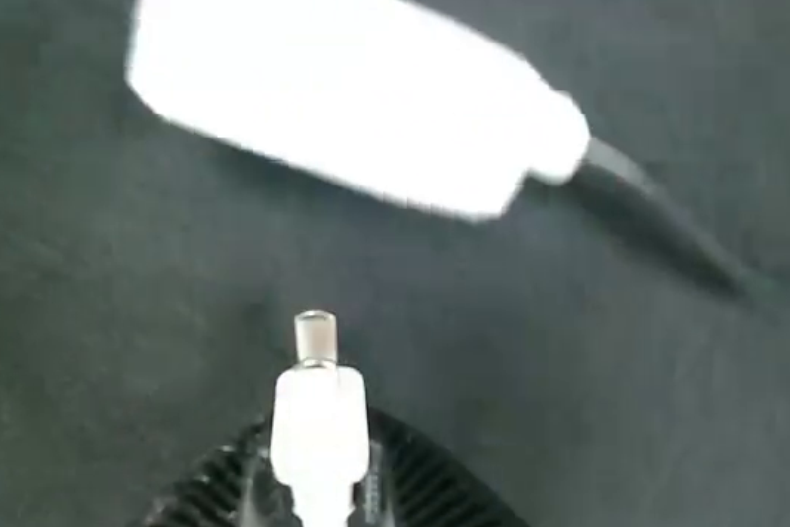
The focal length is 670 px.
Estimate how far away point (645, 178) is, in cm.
11.7
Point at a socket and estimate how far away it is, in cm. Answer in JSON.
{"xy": [355, 108], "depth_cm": 9.2}
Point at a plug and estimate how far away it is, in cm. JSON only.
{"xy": [317, 425], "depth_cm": 11.3}
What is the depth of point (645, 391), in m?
0.137
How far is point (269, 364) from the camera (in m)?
0.135
